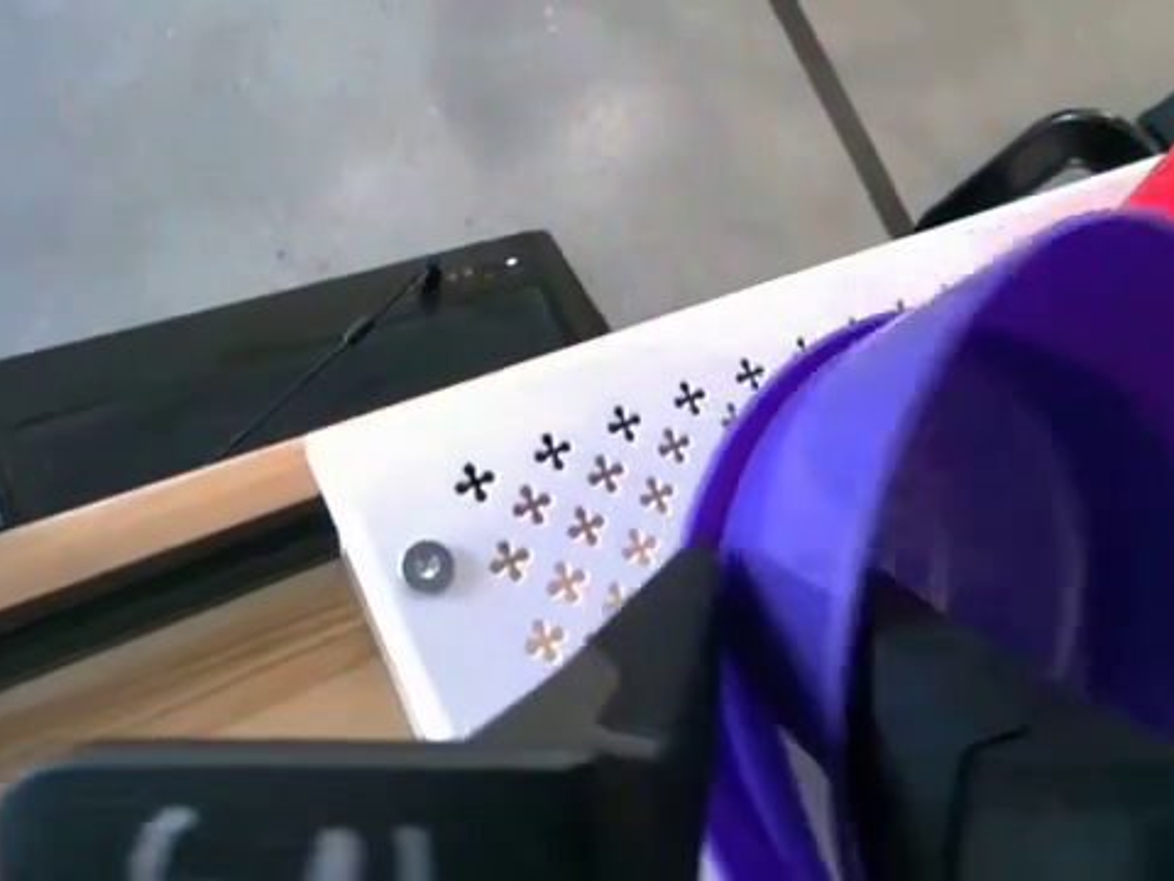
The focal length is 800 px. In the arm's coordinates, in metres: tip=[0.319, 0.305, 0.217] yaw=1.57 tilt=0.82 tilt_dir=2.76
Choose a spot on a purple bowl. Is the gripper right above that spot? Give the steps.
Purple bowl: at (1045, 444)
Spot straight below the gripper: (778, 585)
Offset right in the image ≈ 0.062 m
Offset up in the image ≈ 0.034 m
Image right, in the arm's axes = (cos(yaw), sin(yaw)) = (cos(1.57), sin(1.57)) = (0.001, 1.000)
Image up, in the arm's axes = (-sin(yaw), cos(yaw)) = (-1.000, 0.001)
Move = offset right × image right + offset up × image up = 0.062 × (0.001, 1.000) + 0.034 × (-1.000, 0.001) = (-0.034, 0.062) m
Goal = tip + move = (0.319, 0.305) + (-0.034, 0.062) = (0.285, 0.367) m
Length of the move = √((-0.034)² + 0.062²) = 0.071 m
Lined up (within 0.02 m)? 0.071 ≥ 0.02, so no
